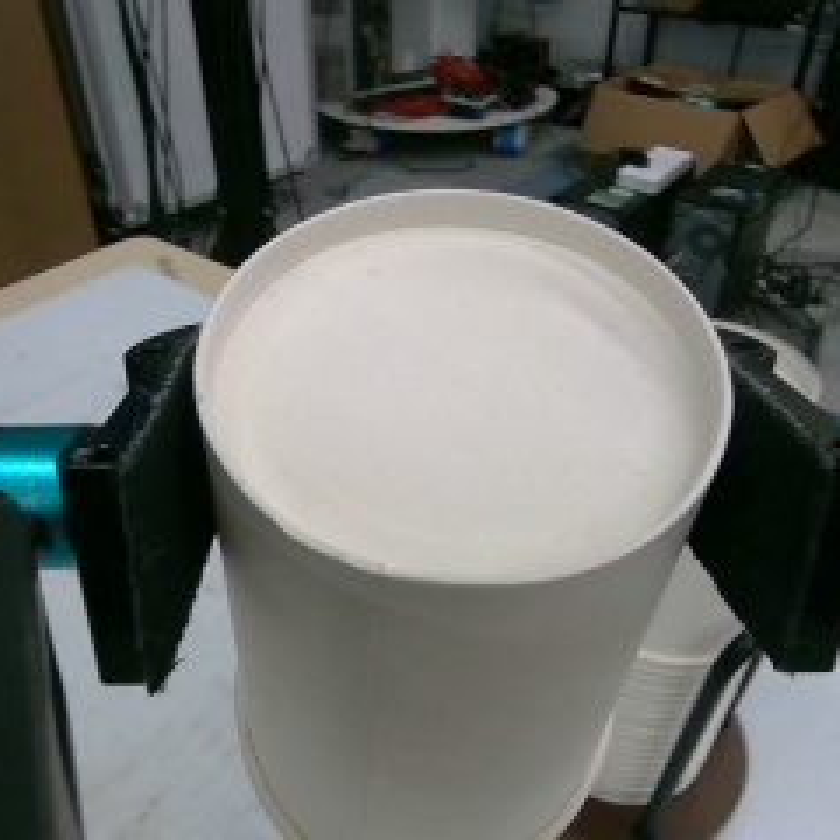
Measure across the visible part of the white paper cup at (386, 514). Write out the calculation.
True span ~ 5.0 cm
Edge pixels: (218, 514), (694, 514)
Span in pixels = 694 - 218 = 476 px
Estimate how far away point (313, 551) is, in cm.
7.4
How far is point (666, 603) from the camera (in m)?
0.229
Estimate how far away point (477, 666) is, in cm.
7.9
